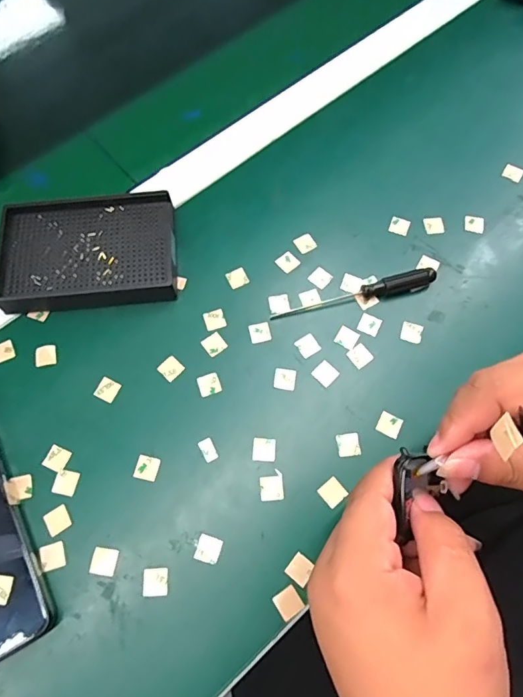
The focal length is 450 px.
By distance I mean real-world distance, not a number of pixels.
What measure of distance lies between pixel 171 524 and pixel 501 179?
0.397 meters

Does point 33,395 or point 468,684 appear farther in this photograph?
point 33,395

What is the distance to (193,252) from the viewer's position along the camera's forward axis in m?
0.373

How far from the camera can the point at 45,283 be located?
348 millimetres

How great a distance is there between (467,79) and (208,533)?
0.486 metres

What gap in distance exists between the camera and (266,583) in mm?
288

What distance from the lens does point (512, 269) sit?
370 millimetres

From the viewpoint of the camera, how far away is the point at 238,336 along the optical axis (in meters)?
0.347

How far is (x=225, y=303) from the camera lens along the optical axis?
35.7 centimetres

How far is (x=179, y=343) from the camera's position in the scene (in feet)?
1.130

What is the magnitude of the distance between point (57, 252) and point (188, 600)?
276 millimetres

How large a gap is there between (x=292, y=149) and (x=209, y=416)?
255mm

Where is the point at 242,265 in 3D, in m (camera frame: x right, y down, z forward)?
(-0.015, -0.069, 0.368)

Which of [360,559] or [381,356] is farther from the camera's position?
[381,356]

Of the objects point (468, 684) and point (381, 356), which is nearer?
point (468, 684)

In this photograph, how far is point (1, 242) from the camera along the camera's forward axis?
0.358 m

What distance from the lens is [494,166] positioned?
409mm

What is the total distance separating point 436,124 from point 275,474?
36.1 centimetres

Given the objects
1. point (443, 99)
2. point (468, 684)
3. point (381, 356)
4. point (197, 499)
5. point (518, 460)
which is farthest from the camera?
point (443, 99)

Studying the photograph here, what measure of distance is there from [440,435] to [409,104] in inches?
14.07

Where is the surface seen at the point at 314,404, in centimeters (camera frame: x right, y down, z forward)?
(3.9, 4.1, 32.8)

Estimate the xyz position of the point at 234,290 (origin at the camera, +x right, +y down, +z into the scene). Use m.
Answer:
(-0.022, -0.047, 0.361)

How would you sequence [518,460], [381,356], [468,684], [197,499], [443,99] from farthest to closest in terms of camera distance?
1. [443,99]
2. [381,356]
3. [197,499]
4. [518,460]
5. [468,684]
